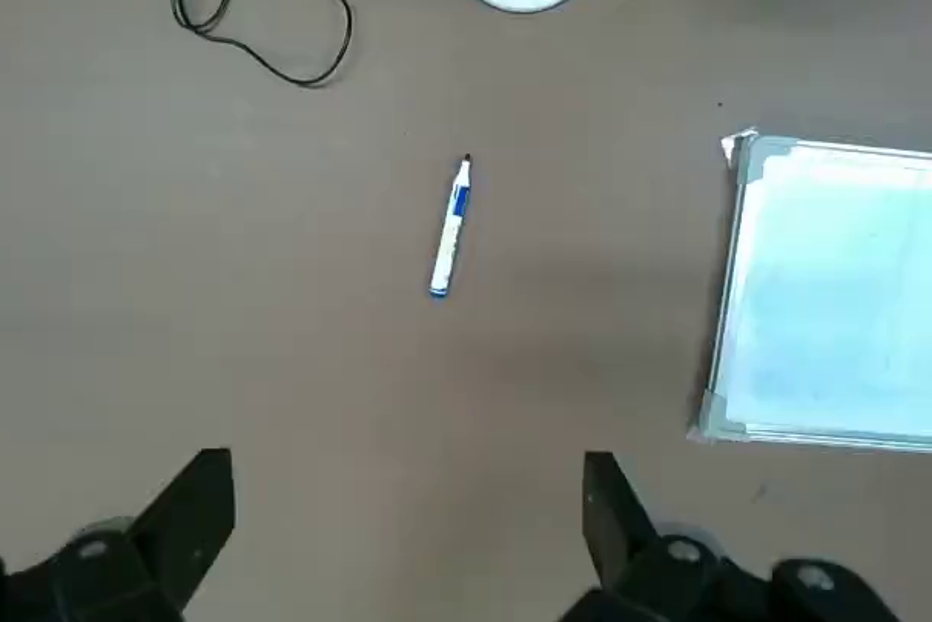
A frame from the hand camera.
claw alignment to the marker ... 0.8 inches to the right and 3.1 inches up
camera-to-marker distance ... 21.6 inches
